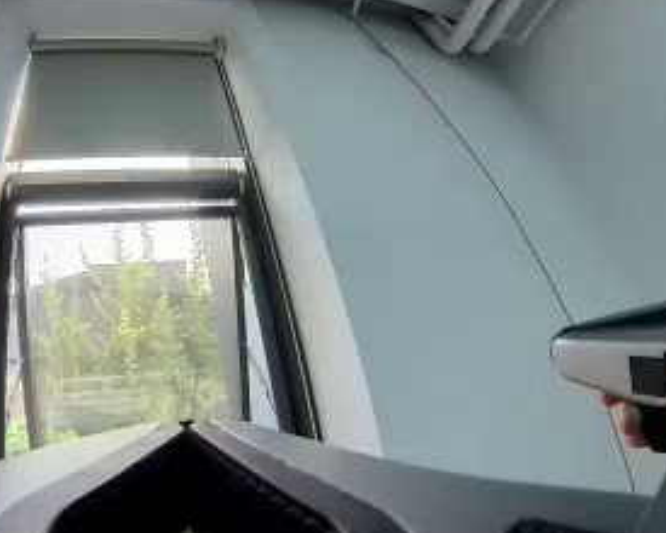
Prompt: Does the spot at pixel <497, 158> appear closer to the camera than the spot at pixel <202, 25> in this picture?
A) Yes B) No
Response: B)

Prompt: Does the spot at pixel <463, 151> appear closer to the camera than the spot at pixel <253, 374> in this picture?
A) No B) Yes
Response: A)

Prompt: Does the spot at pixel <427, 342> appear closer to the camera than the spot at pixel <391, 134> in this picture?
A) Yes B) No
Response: A)

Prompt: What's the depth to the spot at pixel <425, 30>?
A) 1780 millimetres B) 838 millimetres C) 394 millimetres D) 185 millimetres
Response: A)

